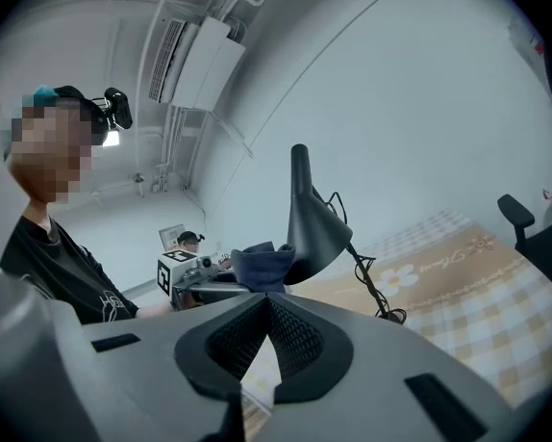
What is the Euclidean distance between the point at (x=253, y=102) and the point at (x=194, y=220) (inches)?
Approx. 90 in.

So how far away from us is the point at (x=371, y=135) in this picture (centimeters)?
Approx. 77 cm.

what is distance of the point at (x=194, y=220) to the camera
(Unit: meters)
Approx. 2.61 m.

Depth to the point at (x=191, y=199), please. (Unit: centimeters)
Approx. 272 cm.

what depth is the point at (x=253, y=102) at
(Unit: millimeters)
Approx. 1312 mm.

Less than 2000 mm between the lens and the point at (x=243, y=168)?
Yes.

